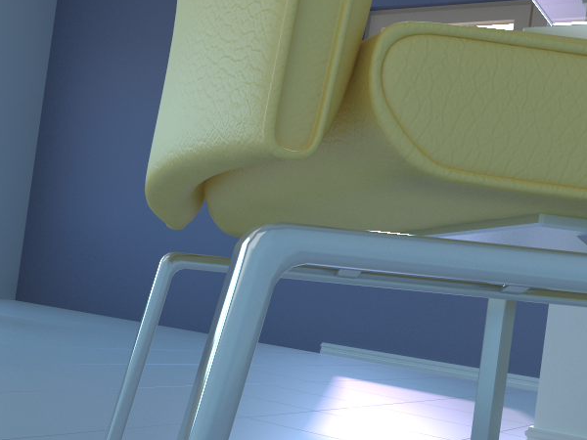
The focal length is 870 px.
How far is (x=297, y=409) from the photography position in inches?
90.4

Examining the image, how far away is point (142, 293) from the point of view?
5.55 m

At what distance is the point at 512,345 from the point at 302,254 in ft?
14.2

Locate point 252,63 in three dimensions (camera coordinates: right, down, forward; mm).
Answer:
(-11, -41, 228)

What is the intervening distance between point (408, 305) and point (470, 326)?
13.7 inches

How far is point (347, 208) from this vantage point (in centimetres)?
31

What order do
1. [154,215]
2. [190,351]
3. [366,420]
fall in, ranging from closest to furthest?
[366,420]
[190,351]
[154,215]

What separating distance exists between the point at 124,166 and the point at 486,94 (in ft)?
18.6

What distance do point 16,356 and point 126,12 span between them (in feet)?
12.6

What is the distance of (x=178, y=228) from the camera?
56 centimetres

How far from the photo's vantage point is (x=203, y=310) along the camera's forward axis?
5294mm

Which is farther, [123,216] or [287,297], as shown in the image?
[123,216]

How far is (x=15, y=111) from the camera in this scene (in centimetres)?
602

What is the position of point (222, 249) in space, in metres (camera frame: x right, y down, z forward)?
(-0.43, 0.18, 5.28)

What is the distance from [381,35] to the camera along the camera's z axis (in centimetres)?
22

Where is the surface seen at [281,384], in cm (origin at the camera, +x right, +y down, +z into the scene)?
(-4, 55, 287)

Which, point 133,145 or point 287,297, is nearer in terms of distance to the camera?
point 287,297

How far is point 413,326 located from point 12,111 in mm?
3226

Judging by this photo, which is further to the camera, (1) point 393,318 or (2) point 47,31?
(2) point 47,31

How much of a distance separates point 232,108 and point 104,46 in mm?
6035

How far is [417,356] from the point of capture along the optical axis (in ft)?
15.0

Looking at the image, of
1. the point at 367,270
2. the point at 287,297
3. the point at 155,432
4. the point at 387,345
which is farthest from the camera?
the point at 287,297

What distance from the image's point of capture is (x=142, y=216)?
563 centimetres
